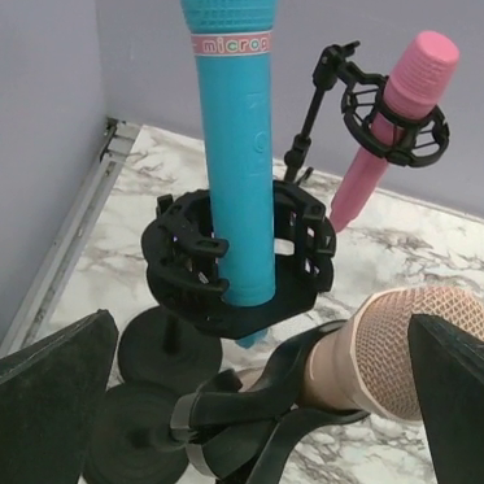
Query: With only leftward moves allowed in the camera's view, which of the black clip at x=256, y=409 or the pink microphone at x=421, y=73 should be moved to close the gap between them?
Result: the pink microphone
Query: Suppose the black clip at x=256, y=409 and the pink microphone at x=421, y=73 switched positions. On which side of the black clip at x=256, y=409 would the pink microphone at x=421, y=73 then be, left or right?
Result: left
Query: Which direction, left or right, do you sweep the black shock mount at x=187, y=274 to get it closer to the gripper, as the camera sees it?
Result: right
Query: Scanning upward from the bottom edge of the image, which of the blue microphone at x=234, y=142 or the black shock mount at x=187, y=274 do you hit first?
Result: the black shock mount
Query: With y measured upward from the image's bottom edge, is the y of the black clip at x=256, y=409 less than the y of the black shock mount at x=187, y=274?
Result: yes
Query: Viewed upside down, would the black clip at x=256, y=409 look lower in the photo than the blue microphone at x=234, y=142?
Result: no
